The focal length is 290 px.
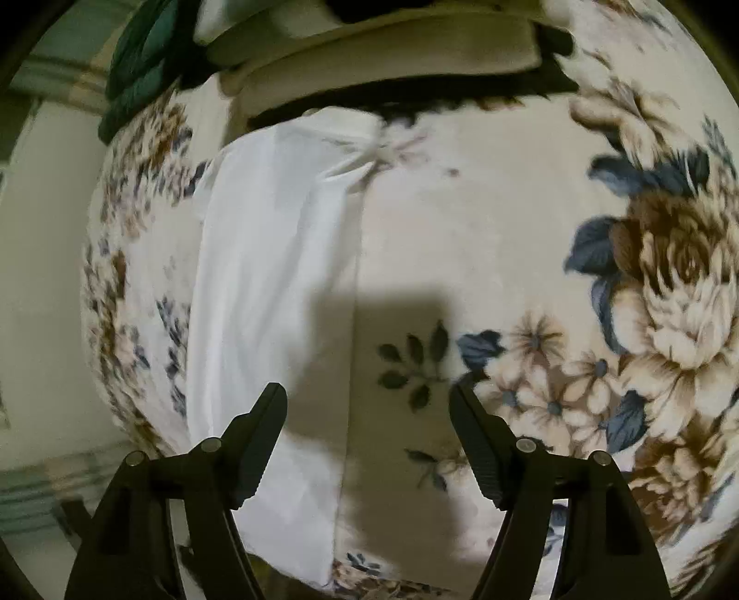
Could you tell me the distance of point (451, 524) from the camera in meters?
0.142

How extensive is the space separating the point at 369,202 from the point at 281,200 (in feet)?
0.219

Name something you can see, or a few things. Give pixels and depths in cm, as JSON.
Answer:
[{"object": "big flowery blanket", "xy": [530, 221], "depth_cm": 12.2}, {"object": "white cloth", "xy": [273, 258], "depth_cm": 18.5}]

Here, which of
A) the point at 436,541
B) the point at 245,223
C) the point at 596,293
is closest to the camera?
the point at 596,293

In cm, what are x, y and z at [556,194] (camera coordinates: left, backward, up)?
(-9.9, -11.5, 6.3)

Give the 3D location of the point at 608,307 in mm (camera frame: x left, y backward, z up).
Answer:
(-123, -106, 4)

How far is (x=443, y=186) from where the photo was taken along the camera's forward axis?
0.140 m

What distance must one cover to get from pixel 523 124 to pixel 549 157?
0.025 metres

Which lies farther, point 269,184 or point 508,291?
point 269,184

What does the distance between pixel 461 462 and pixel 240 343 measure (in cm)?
17.3

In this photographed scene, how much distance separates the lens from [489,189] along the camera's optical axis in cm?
13.0

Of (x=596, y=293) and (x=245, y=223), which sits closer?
(x=596, y=293)

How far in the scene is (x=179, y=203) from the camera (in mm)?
245

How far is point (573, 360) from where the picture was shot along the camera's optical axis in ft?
0.379

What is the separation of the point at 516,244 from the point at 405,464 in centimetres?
14.0

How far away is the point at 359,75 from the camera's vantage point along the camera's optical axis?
0.141 metres

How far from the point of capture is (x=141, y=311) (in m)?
0.284

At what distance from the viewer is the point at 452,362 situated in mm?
144
